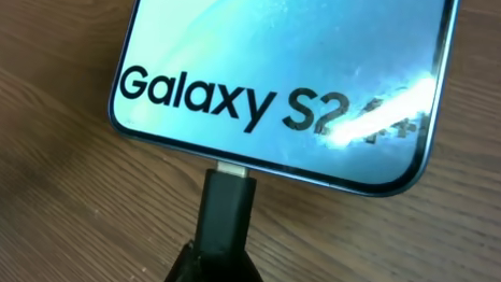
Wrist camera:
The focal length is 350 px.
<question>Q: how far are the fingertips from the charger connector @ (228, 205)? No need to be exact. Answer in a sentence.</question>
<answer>Measured from the fingertips, the charger connector @ (228, 205) is 0.02 m away.</answer>
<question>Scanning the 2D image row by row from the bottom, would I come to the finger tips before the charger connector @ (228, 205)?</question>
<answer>Yes.</answer>
